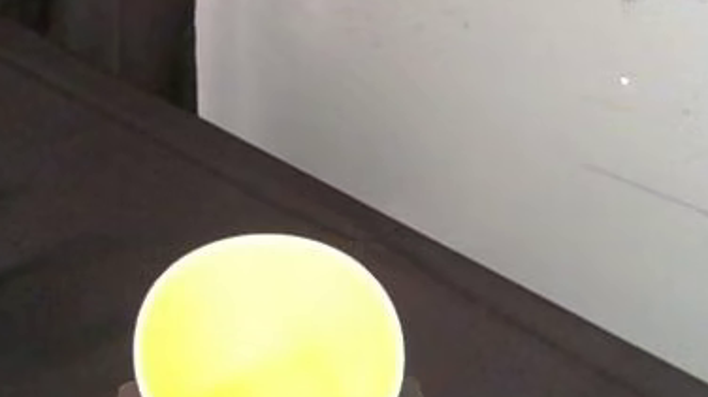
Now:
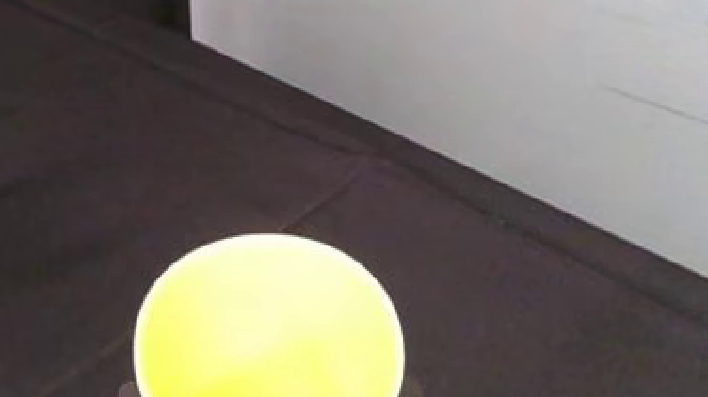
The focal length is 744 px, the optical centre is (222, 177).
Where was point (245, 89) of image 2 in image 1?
[249, 169]
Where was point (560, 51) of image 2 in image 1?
[546, 131]
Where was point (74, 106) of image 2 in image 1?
[88, 183]
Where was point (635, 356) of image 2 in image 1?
out of view
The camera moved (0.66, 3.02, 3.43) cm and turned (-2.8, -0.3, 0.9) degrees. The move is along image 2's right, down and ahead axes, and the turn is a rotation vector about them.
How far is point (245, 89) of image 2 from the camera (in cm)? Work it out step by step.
In image 1: (249, 169)
Lens distortion: small
Without the rotation = (249, 169) rotated by (2.8, 0.3, -0.9) degrees = (253, 132)
Parallax in y = 132 − 89 = 43 px
Pixels from centre = 132 − 177 = -45 px
Depth = (focal length × move down − pixels from centre × move ahead) / parallax = (744 × 3.02 − (-45) × 3.43) / 43 = (2246.88 − (-154.35)) / 43 = 2401.23 / 43 = 55.8 cm
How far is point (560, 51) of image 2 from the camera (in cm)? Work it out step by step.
In image 1: (546, 131)
Lens distortion: small
Without the rotation = (546, 131) rotated by (2.8, 0.3, -0.9) degrees = (551, 89)
Parallax in y = 89 − 51 = 38 px
Pixels from centre = 89 − 177 = -88 px
Depth = (focal length × move down − pixels from centre × move ahead) / parallax = (744 × 3.02 − (-88) × 3.43) / 38 = (2246.88 − (-301.84)) / 38 = 2548.72 / 38 = 67.1 cm
